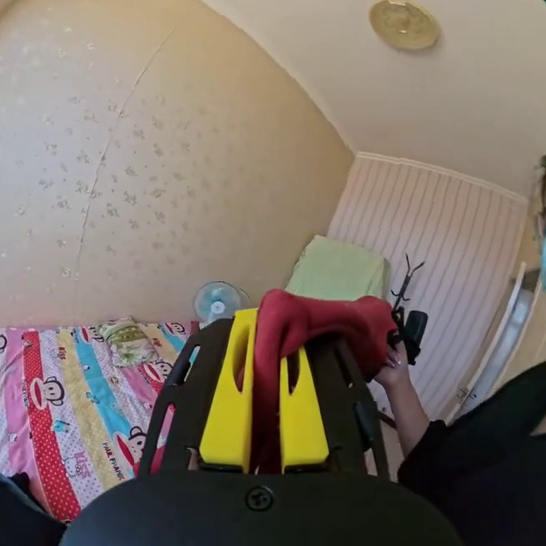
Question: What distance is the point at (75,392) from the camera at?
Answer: Roughly 79.1 centimeters from the viewpoint.

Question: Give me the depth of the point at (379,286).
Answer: About 245.3 centimeters.

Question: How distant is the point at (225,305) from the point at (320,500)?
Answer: ~191.6 centimeters

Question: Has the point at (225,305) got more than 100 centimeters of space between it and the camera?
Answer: Yes.

